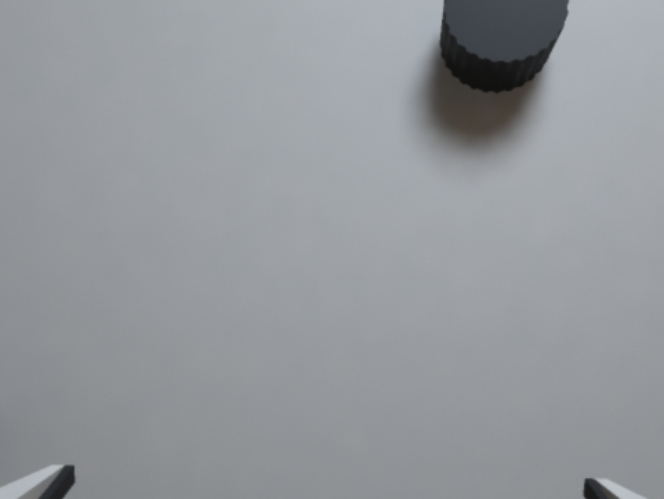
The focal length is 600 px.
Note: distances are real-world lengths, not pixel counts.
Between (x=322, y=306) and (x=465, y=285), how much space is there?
1.65 inches

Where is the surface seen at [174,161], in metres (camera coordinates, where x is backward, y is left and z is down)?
(-0.190, 0.050, -0.028)

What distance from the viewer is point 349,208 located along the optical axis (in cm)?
18.0

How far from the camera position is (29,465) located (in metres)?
0.180

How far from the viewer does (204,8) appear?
19.7 cm

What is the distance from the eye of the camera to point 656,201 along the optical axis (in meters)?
0.170

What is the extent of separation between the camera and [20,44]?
0.668 ft

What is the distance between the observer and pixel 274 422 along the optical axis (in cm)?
17.3

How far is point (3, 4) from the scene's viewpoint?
207 millimetres

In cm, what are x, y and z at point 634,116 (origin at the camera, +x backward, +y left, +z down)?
(-17.4, -8.7, -3.8)

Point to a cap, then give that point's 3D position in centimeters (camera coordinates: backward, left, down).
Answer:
(500, 35), at (-16.2, -4.5, -5.8)

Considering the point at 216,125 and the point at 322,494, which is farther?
the point at 216,125

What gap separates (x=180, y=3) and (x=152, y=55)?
0.065ft

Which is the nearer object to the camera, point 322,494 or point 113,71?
point 322,494

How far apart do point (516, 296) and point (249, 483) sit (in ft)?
0.305

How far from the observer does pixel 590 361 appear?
16.5 cm

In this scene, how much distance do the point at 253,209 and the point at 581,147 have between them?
9.8cm
